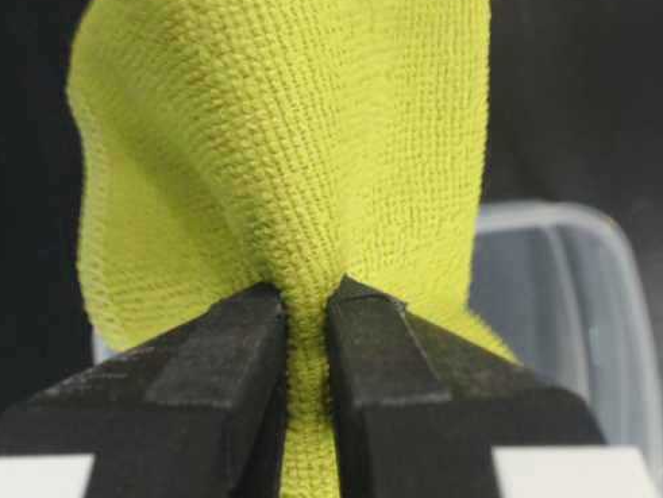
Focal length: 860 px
Query: Find the real distance, not the image one, between the spot at pixel <60, 116> and the spot at pixel <24, 382>. (Unit: centimetres)
Result: 11.6 centimeters
Query: I'd like the distance from the camera to the spot at pixel <652, 439>. (Unit: centimetres)
Result: 38.6 centimeters
Query: I want to know how far the spot at pixel <51, 266> is from the camera. (Unit: centimetres)
Result: 36.3 centimeters
Query: What's the length of the vector from the spot at pixel <6, 80> to the spot at pixel <652, 439>? (Unit: centimetres)
Result: 32.1 centimeters
Query: depth from camera for the spot at pixel <60, 116>
(Unit: centimetres)
Result: 35.4 centimeters
Query: Distance of the spot at pixel <12, 39> from the lens? (Unit: centimetres)
Result: 35.0 centimeters
Query: Any idea how far the spot at pixel <585, 138> is from the spot at pixel <12, 39>? (Unit: centimetres)
Result: 24.0 centimeters
